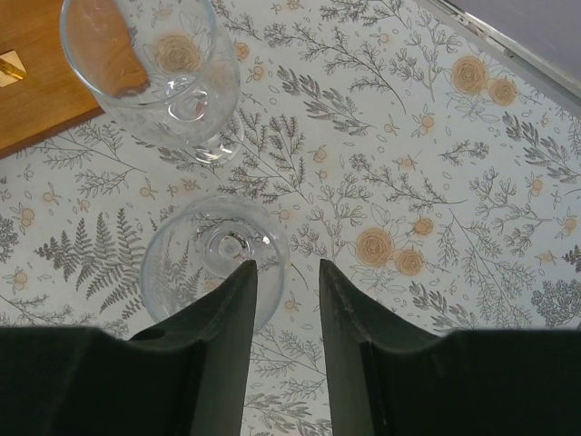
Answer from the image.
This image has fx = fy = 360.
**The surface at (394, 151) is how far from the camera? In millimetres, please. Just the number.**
359

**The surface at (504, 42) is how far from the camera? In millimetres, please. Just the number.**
366

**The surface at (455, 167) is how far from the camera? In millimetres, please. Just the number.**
366

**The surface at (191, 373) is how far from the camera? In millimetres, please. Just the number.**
54

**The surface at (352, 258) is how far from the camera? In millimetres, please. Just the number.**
359

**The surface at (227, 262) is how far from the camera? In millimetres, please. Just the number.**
347

